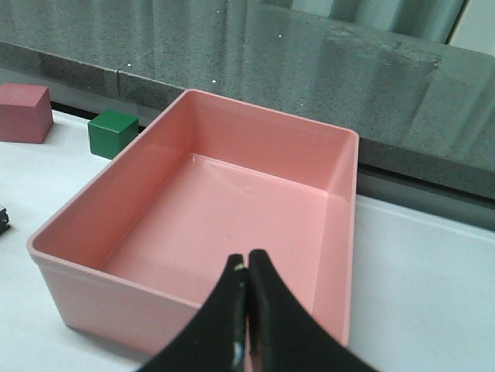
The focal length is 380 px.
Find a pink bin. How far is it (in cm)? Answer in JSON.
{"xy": [226, 176], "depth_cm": 53.6}
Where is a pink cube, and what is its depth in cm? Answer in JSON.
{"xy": [26, 119], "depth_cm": 51.5}
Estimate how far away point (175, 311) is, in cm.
26.7
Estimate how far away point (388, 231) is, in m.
0.505
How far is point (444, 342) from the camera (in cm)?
38.3
